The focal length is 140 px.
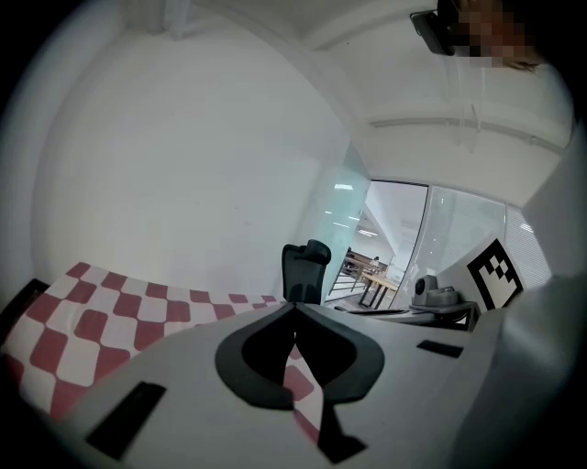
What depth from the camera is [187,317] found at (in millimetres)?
279

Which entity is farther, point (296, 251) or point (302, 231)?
point (302, 231)

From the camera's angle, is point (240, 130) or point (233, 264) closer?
point (240, 130)

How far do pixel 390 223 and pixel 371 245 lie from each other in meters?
0.862

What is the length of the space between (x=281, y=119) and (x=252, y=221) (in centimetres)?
87.7

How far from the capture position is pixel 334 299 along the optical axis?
2773 mm

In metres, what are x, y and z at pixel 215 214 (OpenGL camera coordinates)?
(-0.536, 0.141, -0.864)

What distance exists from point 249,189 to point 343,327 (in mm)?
1046

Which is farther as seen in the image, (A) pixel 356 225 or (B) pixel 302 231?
(A) pixel 356 225

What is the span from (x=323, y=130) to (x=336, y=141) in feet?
0.773

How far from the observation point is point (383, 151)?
1.859 meters

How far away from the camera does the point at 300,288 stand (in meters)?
1.000

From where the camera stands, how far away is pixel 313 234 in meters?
1.521

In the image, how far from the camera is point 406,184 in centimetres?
163.4

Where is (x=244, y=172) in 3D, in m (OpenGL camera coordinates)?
(-0.353, 0.450, -0.908)

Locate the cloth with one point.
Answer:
(93,321)

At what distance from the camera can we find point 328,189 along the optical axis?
4.892 feet

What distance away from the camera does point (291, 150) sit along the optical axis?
3.572 ft
